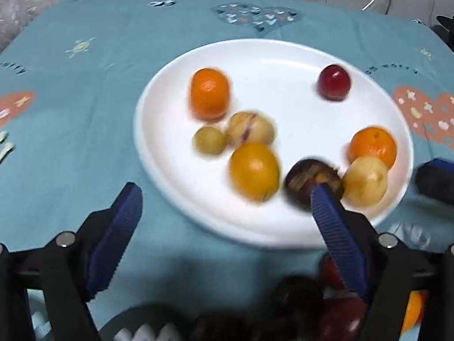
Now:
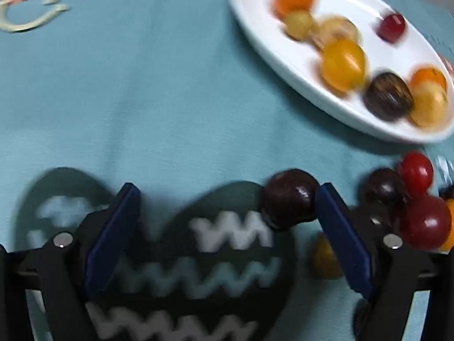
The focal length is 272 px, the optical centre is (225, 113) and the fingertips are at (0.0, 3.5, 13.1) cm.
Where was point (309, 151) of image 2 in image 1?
[218, 269]
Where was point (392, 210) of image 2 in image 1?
[307, 316]
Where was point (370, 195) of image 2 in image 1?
[282, 308]
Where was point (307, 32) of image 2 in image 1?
[220, 136]
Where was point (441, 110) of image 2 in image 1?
[376, 189]
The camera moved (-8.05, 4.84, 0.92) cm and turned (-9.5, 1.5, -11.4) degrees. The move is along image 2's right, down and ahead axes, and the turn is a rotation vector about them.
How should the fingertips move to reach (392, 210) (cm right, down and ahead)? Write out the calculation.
Match in image 1: (307, 316)
Lens distortion: too large to triangulate
Estimated depth ≈ 13.7 cm
Right of the camera ≈ 10.3 cm
Down from the camera ≈ 6.0 cm
From the fingertips = (right, down, depth) - fingertips = (10.3, 6.0, 13.7) - (0.0, 3.5, 13.1) = (10.3, 2.5, 0.6) cm
Would closing now pinch that exact spot? no
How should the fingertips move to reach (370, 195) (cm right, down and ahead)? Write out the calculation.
Match in image 1: (282, 308)
Lens distortion: too large to triangulate
Estimated depth ≈ 14.2 cm
Right of the camera ≈ 8.8 cm
Down from the camera ≈ 4.9 cm
From the fingertips = (right, down, depth) - fingertips = (8.8, 4.9, 14.2) - (0.0, 3.5, 13.1) = (8.8, 1.4, 1.1) cm
Would closing now pinch that exact spot? no
